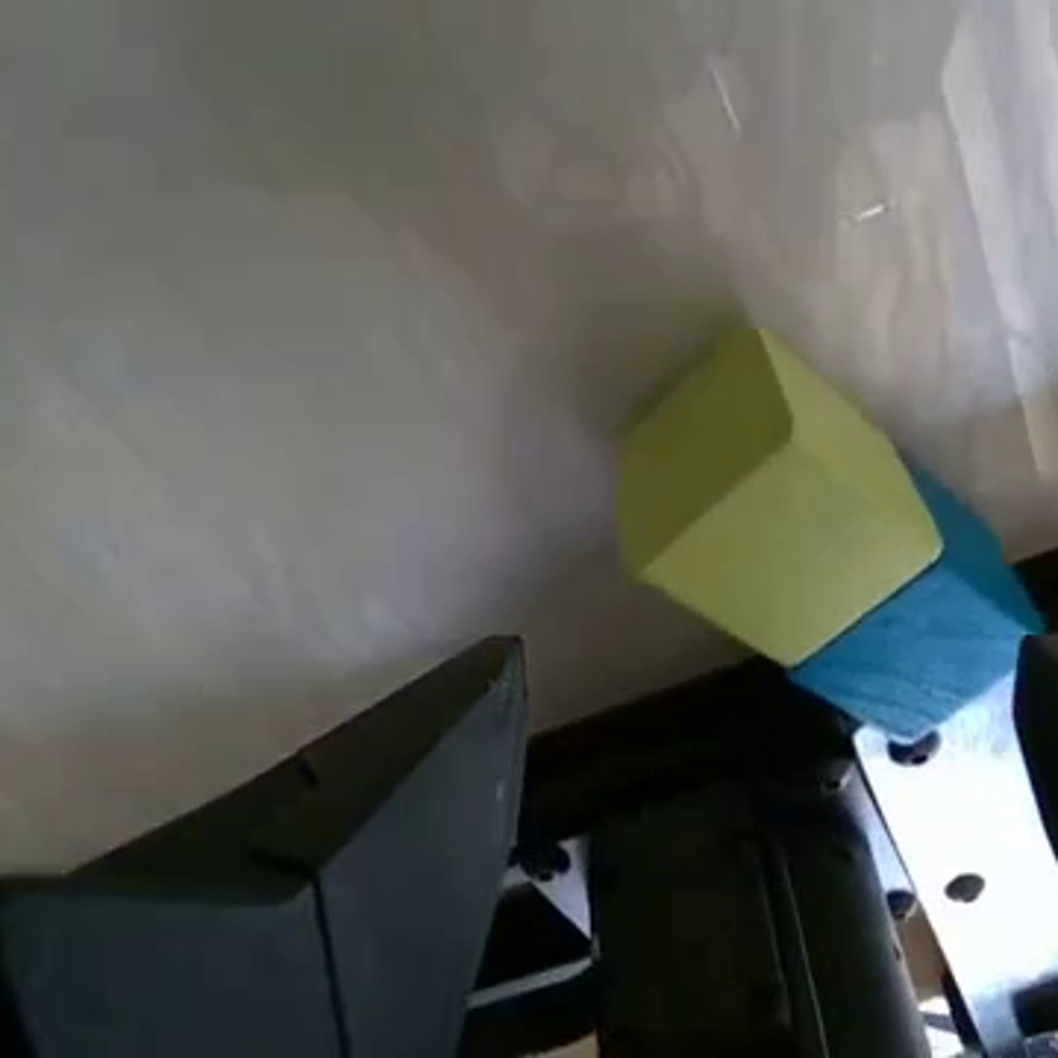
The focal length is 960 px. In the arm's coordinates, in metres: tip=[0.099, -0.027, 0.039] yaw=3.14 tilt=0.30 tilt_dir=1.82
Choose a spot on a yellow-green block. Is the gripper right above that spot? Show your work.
Yellow-green block: at (780, 492)
Where the gripper would land: (740, 584)
Gap right in the image ≈ 0.005 m
Gap up in the image ≈ 0.014 m
Image right, in the arm's axes = (cos(yaw), sin(yaw)) = (cos(3.14), sin(3.14)) = (-1.000, 0.002)
Image up, in the arm's axes = (-sin(yaw), cos(yaw)) = (-0.002, -1.000)
Move = gap right × image right + gap up × image up = 0.005 × (-1.000, 0.002) + 0.014 × (-0.002, -1.000) = (-0.005, -0.014) m
Goal = tip + move = (0.099, -0.027) + (-0.005, -0.014) = (0.094, -0.041) m
Length of the move = √((-0.005)² + (-0.014)²) = 0.015 m
Lined up (within 0.02 m)? 0.015 < 0.02, so yes
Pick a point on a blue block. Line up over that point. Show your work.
Blue block: at (936, 636)
Where the gripper would land: (740, 584)
Gap right in the image ≈ 0.030 m
Gap up in the image ≈ -0.015 m
Image right, in the arm's axes = (cos(yaw), sin(yaw)) = (cos(3.14), sin(3.14)) = (-1.000, 0.002)
Image up, in the arm's axes = (-sin(yaw), cos(yaw)) = (-0.002, -1.000)
Move = gap right × image right + gap up × image up = 0.030 × (-1.000, 0.002) + (-0.015) × (-0.002, -1.000) = (-0.030, 0.015) m
Goal = tip + move = (0.099, -0.027) + (-0.030, 0.015) = (0.069, -0.012) m
Length of the move = √((-0.030)² + 0.015²) = 0.034 m
Lined up already (within 0.02 m)? 0.034 ≥ 0.02, so no
